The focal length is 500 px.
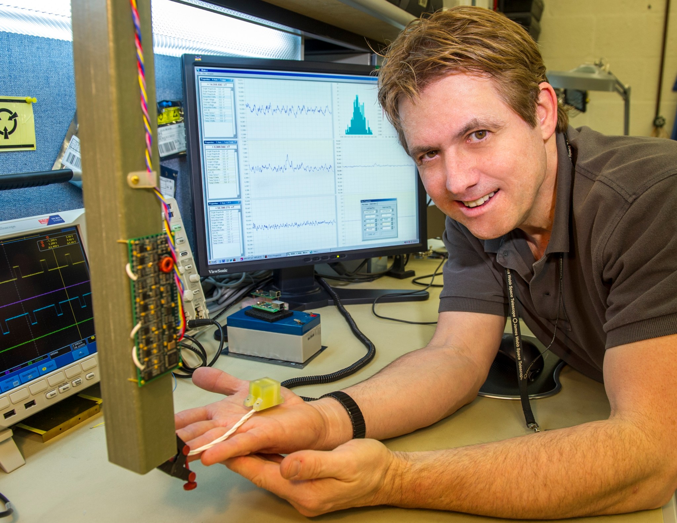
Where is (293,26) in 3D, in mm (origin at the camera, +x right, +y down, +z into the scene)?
(-119, -614, 1302)

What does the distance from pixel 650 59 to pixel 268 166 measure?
2.48m

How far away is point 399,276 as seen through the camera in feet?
4.95

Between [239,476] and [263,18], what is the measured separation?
105 centimetres

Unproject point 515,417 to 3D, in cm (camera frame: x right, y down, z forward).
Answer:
(27, 24, 77)

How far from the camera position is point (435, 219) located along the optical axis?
173 centimetres

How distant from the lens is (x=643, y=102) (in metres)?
2.67

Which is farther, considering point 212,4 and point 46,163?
point 212,4

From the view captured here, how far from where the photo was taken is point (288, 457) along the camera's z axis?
0.51m

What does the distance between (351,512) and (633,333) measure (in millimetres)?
412

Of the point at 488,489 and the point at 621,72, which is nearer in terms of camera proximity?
the point at 488,489

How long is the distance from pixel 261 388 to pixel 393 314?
2.10 feet

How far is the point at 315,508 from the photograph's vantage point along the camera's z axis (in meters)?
0.53

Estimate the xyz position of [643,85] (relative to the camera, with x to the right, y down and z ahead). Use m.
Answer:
(1.63, -0.94, 2.65)

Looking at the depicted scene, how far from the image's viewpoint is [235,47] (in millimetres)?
1392

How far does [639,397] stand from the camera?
598 millimetres

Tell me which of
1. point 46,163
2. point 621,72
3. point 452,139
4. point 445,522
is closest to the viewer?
point 445,522

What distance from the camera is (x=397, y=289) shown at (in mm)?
1381

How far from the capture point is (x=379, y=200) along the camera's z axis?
1302 mm

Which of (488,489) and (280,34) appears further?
(280,34)

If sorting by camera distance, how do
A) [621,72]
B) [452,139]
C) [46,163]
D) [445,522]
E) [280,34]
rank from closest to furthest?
1. [445,522]
2. [452,139]
3. [46,163]
4. [280,34]
5. [621,72]

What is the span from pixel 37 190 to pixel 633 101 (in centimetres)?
288

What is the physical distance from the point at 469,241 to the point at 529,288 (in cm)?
16
